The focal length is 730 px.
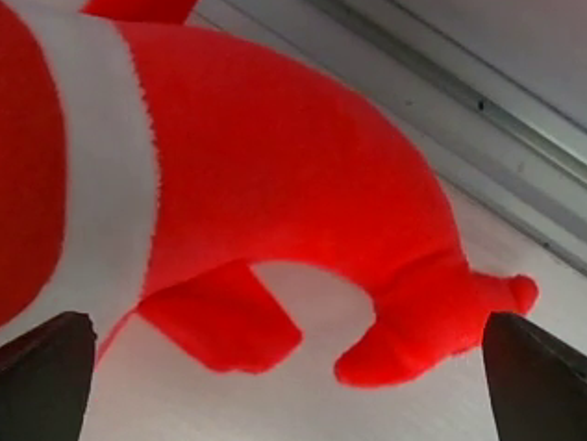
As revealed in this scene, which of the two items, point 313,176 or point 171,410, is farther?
point 171,410

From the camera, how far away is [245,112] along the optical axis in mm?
177

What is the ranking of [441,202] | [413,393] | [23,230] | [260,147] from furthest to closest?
1. [413,393]
2. [441,202]
3. [260,147]
4. [23,230]

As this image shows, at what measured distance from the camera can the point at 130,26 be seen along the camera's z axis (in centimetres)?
17.8

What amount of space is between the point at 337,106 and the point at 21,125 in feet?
0.266

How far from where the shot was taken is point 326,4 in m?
0.255

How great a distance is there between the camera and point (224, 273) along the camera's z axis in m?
0.199

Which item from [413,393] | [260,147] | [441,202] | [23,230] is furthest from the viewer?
[413,393]

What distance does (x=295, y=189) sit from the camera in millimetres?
183

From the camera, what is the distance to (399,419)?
0.797 feet

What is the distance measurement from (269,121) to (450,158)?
0.290 ft

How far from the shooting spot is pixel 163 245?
17.0 cm

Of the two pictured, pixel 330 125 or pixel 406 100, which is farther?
pixel 406 100

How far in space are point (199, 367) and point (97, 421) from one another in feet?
0.131

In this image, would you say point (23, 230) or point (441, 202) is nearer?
point (23, 230)

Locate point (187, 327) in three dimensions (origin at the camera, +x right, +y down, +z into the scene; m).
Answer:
(-0.028, 0.028, 0.194)

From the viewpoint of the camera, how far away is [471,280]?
0.652 ft

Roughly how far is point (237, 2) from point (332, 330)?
11.8 centimetres

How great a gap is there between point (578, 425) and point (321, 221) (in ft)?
0.320

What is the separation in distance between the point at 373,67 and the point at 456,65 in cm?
2.9

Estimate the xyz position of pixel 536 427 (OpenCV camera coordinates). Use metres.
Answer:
(0.040, 0.034, 0.118)

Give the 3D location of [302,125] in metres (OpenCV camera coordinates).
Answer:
(0.002, -0.024, 0.184)

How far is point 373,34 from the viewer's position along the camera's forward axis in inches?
9.99
